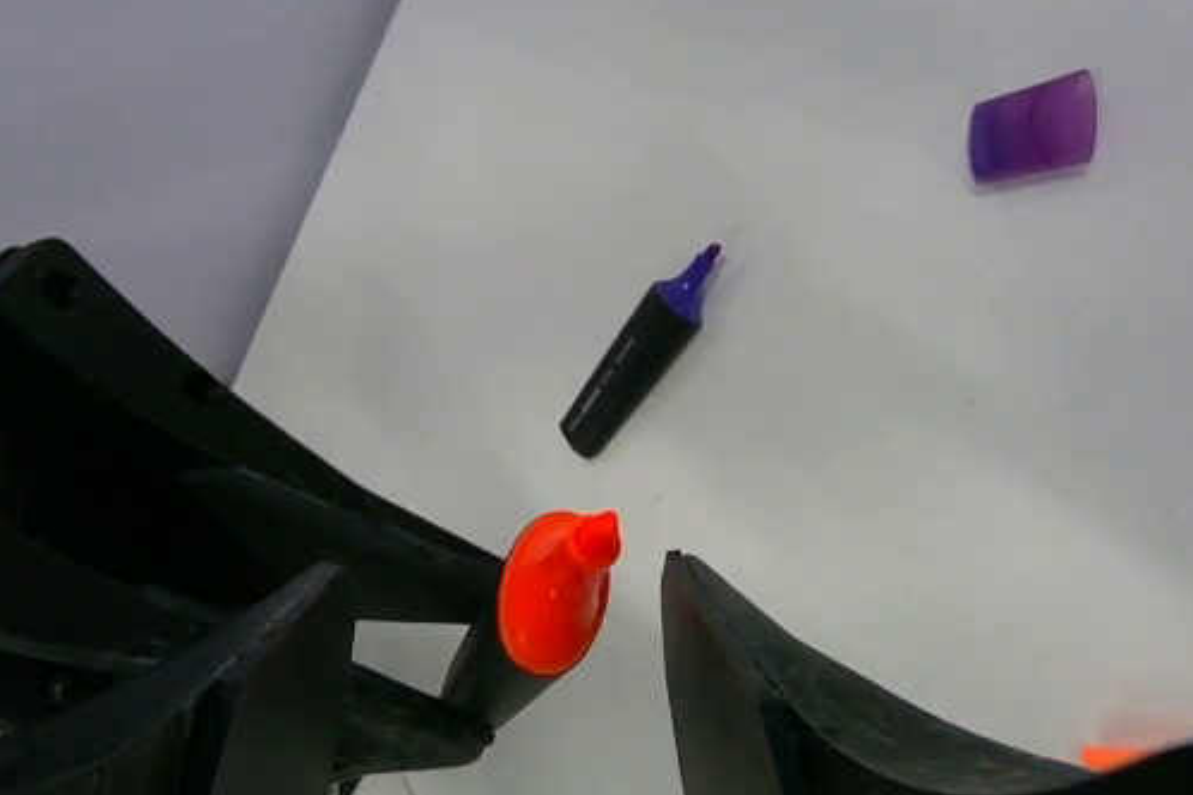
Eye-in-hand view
Please estimate the real-world length of the orange cap @ (552, 599), taking its longest visible dimension. Measure in mm. Digits only.
25

Width across the orange cap @ (552, 599), please. Measure in mm. Digits only.
16

Which object lies further away from the lens, the orange cap @ (552, 599) or the short black-bodied highlighter marker?
short black-bodied highlighter marker

